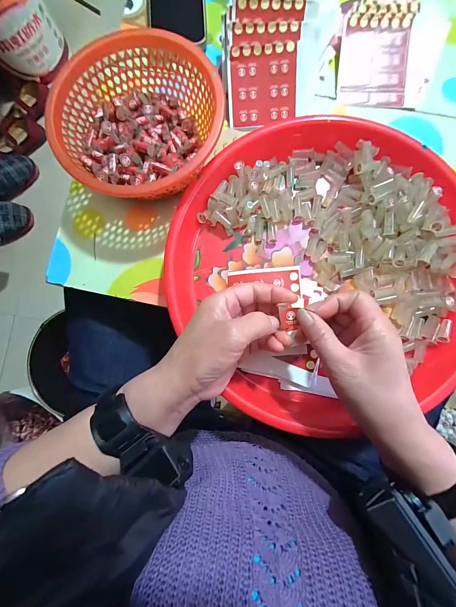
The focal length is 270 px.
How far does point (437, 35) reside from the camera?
34.0 centimetres

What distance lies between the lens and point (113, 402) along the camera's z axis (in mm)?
214

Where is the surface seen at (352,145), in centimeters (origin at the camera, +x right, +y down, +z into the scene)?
(14.2, -18.1, 30.6)

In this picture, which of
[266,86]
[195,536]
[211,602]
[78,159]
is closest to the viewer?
[211,602]

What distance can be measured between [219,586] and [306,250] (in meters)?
0.293

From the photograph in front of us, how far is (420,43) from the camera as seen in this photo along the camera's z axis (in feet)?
1.091

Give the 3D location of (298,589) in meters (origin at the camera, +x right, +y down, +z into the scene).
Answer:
(0.044, 0.178, 0.167)

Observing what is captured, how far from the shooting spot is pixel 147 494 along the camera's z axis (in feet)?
0.456

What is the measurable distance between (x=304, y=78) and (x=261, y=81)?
0.170 feet

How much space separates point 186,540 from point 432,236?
35.7cm

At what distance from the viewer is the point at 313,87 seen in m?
0.330

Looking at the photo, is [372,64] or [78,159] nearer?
[78,159]

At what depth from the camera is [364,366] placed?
20.0 centimetres

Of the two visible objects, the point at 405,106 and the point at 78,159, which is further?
the point at 405,106

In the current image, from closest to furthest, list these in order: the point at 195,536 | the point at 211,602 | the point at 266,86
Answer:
the point at 211,602
the point at 195,536
the point at 266,86

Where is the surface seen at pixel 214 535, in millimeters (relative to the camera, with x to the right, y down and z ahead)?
(-9, 161, 186)

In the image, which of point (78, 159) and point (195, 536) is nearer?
point (195, 536)

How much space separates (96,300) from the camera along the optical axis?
0.350 m

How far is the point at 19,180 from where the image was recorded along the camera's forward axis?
0.885 m

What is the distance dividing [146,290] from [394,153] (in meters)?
0.323

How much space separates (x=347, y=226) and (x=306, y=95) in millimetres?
177

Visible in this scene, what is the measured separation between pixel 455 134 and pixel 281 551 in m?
0.480

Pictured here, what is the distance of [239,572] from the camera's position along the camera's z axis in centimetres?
16.9
